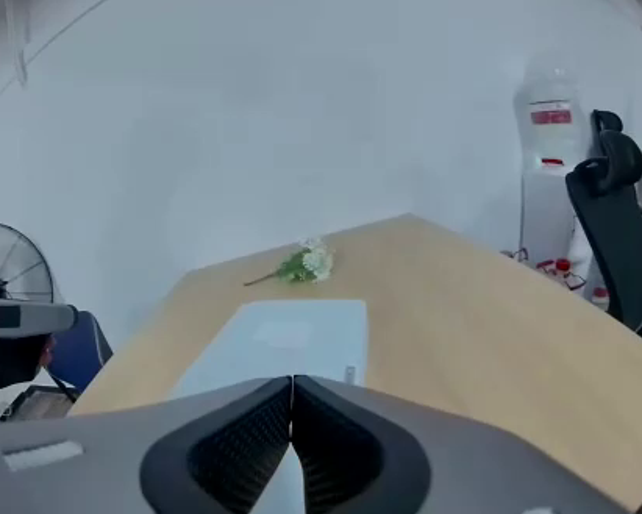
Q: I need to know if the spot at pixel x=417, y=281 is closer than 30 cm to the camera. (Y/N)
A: N
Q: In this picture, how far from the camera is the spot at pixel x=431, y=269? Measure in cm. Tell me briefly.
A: The spot at pixel x=431, y=269 has a depth from the camera of 51.6 cm.
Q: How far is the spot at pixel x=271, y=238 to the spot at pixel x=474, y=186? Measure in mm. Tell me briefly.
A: Going straight from the spot at pixel x=271, y=238 to the spot at pixel x=474, y=186 covers 904 mm.
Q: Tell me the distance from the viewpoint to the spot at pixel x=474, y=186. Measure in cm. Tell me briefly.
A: The camera sees the spot at pixel x=474, y=186 at a depth of 94.4 cm.
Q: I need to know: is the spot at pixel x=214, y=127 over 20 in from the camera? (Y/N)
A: Y
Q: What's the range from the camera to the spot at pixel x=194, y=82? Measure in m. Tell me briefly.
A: From the lens, the spot at pixel x=194, y=82 is about 0.698 m away.
